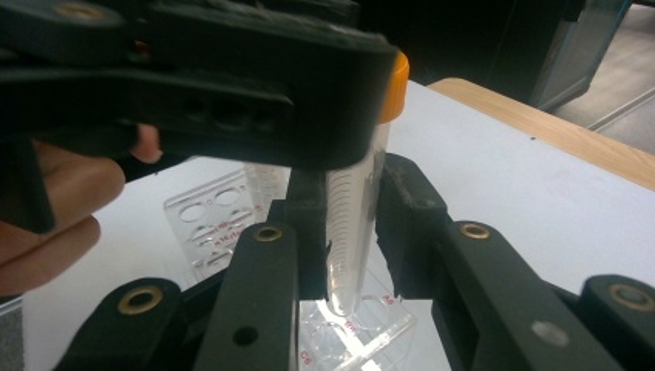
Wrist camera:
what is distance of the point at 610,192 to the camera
0.313 meters.
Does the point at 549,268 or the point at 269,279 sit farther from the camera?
The point at 549,268.
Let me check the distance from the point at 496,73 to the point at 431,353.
1.329 meters.
